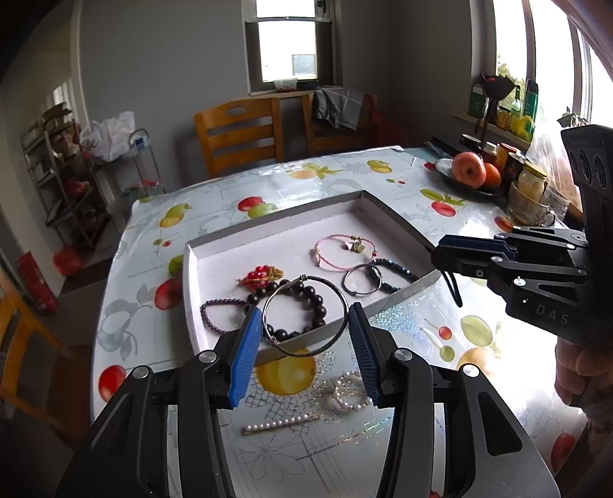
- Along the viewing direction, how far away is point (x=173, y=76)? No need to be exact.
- 0.78 m
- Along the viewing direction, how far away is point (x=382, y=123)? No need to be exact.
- 1.10 m
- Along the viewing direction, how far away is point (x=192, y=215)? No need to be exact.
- 0.42 m
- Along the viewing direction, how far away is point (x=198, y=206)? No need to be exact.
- 0.44 m
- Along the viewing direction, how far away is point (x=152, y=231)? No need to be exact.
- 0.39 m
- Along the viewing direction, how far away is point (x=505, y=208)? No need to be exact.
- 0.41 m
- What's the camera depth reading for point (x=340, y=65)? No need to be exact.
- 1.04 m
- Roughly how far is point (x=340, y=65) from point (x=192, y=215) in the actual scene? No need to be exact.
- 1.26 m
